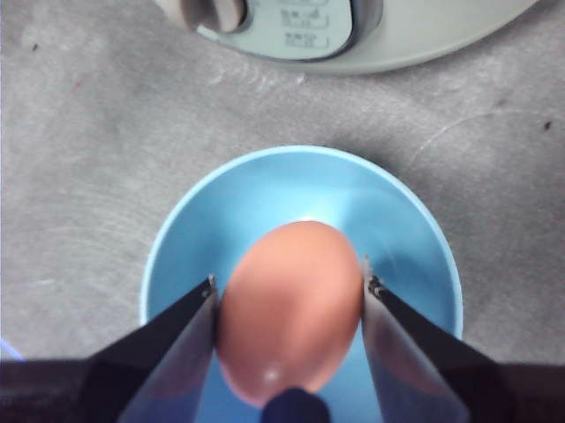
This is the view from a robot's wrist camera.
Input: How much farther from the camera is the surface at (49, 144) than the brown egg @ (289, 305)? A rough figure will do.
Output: 0.13 meters.
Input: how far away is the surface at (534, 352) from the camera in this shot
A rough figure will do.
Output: Somewhere near 0.18 meters.
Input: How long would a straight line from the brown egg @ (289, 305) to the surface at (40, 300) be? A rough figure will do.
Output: approx 0.19 meters
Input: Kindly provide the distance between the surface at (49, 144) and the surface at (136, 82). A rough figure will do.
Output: They're about 0.06 meters apart.
